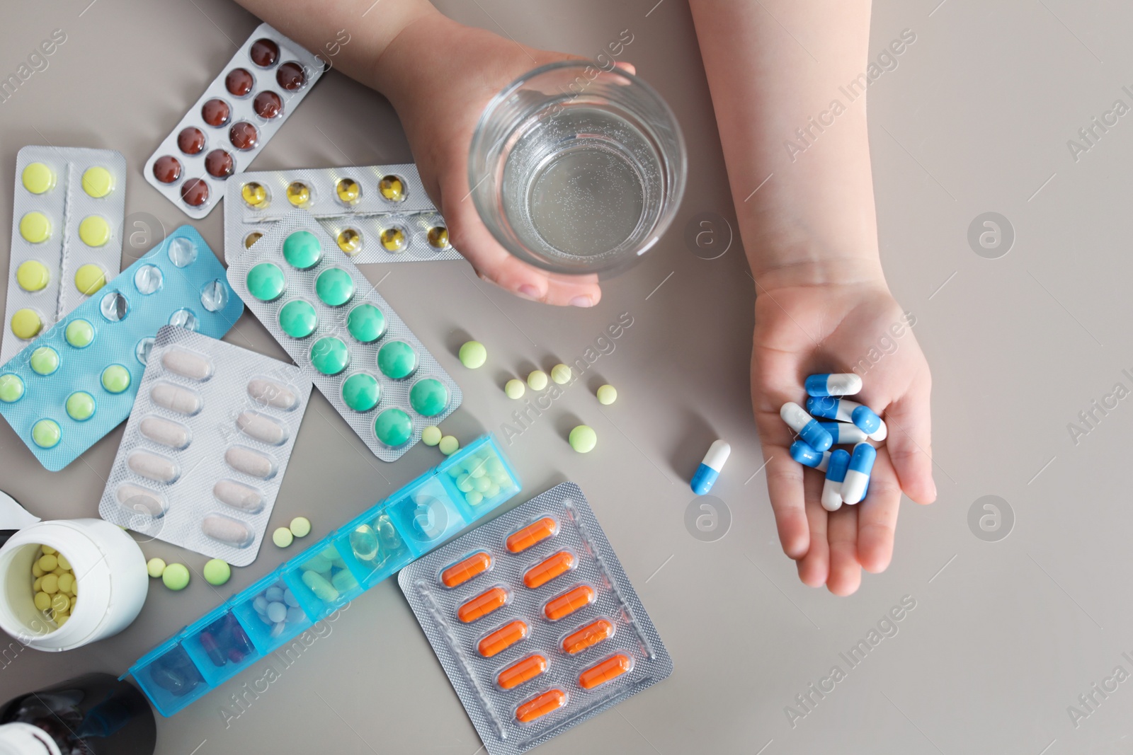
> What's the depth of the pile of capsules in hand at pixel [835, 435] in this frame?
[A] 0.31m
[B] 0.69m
A
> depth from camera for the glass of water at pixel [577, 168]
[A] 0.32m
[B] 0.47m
A
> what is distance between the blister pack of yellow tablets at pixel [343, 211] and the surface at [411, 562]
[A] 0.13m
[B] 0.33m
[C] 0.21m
A
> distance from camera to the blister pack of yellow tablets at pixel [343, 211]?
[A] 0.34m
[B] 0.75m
A
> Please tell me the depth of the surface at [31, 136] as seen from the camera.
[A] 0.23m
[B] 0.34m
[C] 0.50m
B
